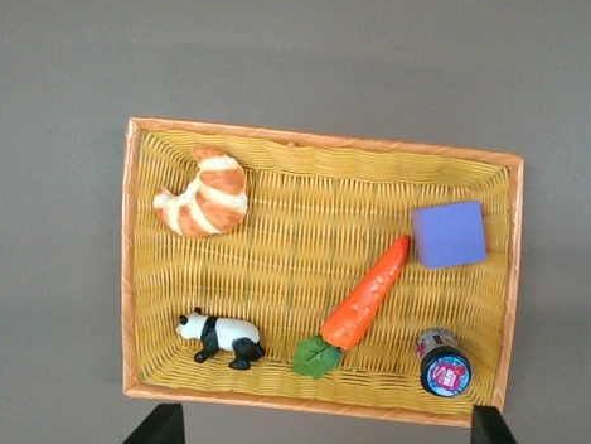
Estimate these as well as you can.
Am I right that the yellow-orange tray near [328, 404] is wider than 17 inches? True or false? false
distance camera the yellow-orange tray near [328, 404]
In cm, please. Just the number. 50.1
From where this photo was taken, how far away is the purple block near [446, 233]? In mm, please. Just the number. 482
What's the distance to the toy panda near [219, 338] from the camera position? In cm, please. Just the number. 52.4
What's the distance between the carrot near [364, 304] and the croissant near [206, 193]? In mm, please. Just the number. 199
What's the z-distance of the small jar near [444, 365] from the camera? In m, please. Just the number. 0.473
